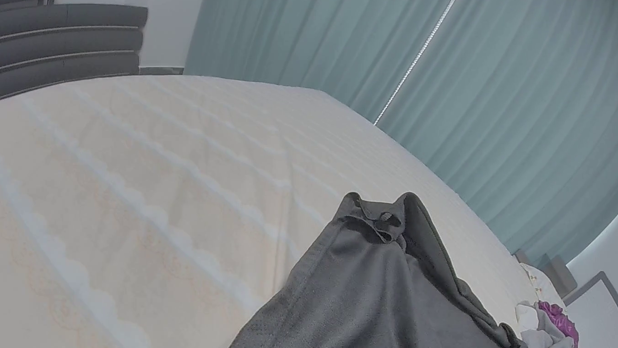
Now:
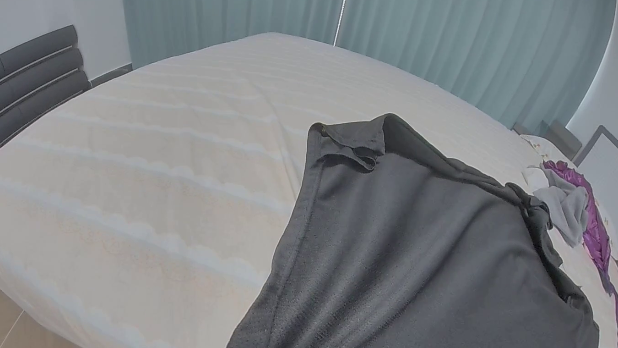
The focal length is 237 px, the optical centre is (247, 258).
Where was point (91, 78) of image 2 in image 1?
[141, 65]
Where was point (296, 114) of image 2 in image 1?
[313, 187]
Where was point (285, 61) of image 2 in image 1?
[323, 124]
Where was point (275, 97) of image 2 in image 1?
[298, 159]
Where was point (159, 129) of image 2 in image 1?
[159, 150]
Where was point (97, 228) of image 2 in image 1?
[34, 246]
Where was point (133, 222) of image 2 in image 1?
[72, 258]
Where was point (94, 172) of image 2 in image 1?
[66, 173]
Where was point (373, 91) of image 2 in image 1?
[397, 185]
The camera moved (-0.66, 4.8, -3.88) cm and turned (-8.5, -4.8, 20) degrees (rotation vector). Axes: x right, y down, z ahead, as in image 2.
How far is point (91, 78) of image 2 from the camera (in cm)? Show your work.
Same point in image 1: (141, 65)
Lens distortion: too large to triangulate
Estimated depth ≈ 138.3 cm
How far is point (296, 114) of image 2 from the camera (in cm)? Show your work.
Same point in image 1: (313, 187)
Lens distortion: too large to triangulate
Estimated depth ≈ 32.4 cm
